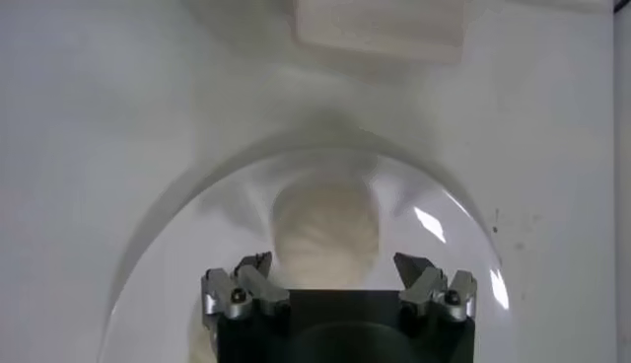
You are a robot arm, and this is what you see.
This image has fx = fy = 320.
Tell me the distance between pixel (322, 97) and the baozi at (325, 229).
10.8cm.
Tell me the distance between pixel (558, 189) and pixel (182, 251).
34.9cm.
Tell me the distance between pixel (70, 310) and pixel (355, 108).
25.8cm.
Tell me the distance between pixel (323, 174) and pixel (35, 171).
20.2cm.
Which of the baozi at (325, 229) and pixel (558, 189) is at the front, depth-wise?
The baozi at (325, 229).
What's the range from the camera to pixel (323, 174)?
25.5cm.
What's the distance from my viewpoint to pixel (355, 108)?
27.3cm.
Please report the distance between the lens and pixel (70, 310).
22.2cm.
